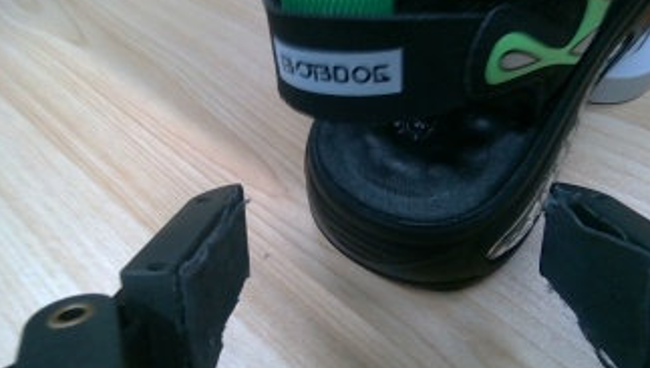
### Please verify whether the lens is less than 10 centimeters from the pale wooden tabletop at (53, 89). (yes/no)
No

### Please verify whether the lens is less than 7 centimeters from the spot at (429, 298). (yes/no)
No

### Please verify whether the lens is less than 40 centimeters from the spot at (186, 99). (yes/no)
Yes

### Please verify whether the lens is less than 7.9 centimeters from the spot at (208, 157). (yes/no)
No

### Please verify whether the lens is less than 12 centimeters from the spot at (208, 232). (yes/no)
Yes

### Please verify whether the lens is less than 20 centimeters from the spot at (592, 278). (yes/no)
Yes

